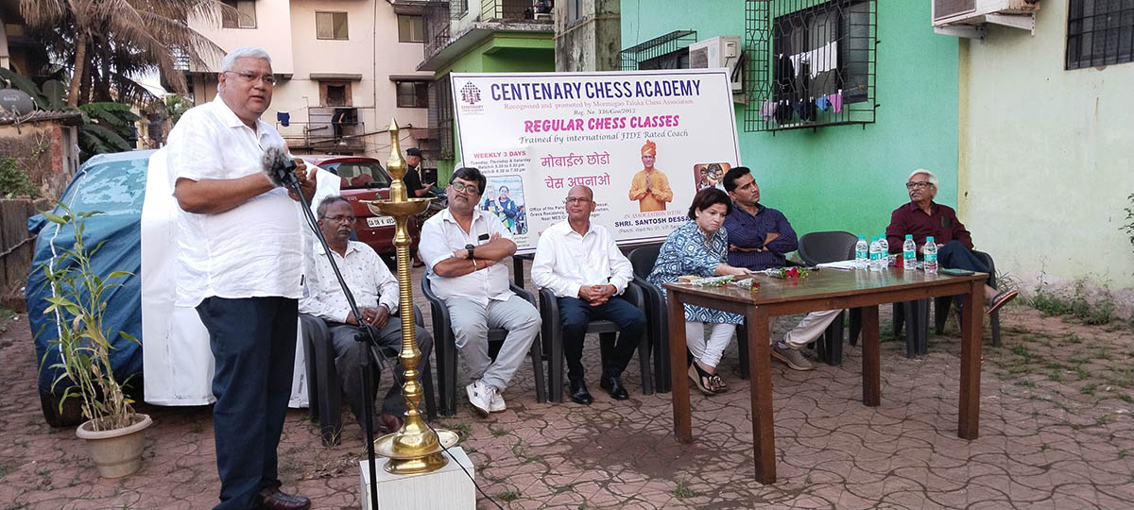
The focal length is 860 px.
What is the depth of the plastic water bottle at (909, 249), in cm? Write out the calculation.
Endpoints: (908, 234), (910, 269)
Real span ≈ 18.8 cm
Apparent span = sqrt((910 - 908)^2 + (269 - 234)^2) = 35 px
Depth = focal length * real span / apparent span = 860 * 18.8 / 35 = 461.9 cm
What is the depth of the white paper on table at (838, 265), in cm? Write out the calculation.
Endpoints: (817, 268), (856, 263)
Real span ≈ 20.8 cm
Apparent span = sqrt((856 - 817)^2 + (268 - 263)^2) = 39 px
Depth = focal length * real span / apparent span = 860 * 20.8 / 39 = 458.7 cm
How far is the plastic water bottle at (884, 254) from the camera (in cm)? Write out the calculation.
Endpoints: (882, 234), (886, 269)
Real span ≈ 19.2 cm
Apparent span = sqrt((886 - 882)^2 + (269 - 234)^2) = 35 px
Depth = focal length * real span / apparent span = 860 * 19.2 / 35 = 471.8 cm
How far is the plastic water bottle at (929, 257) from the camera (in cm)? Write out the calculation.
Endpoints: (930, 236), (930, 273)
Real span ≈ 19.2 cm
Apparent span = 273 - 236 = 37 px
Depth = focal length * real span / apparent span = 860 * 19.2 / 37 = 446.3 cm
